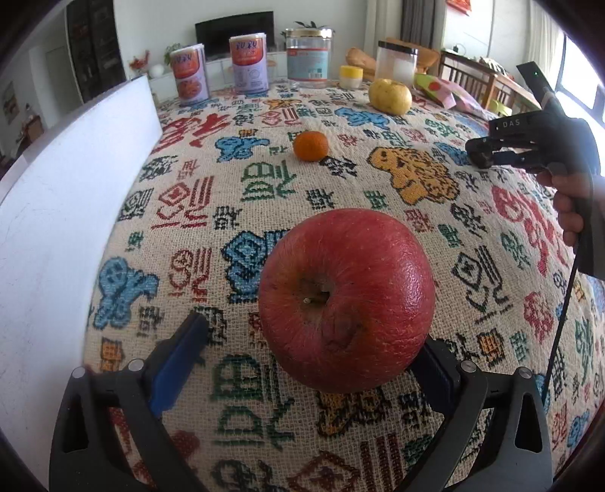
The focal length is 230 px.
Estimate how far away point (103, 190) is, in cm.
13.8
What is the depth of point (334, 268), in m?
0.077
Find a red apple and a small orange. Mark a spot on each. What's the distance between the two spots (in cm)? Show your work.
Red apple: pixel (346, 298), depth ≈ 7.1 cm
Small orange: pixel (310, 145), depth ≈ 18.2 cm
Gap in the image plane ≈ 10.3 cm
Depth gap = 18.2 − 7.1 = 11.1 cm
Straight-line distance = √(gap in the image plane² + depth gap²) = √(10.3² + 11.1²) = 15.1 cm
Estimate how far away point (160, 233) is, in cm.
14.8
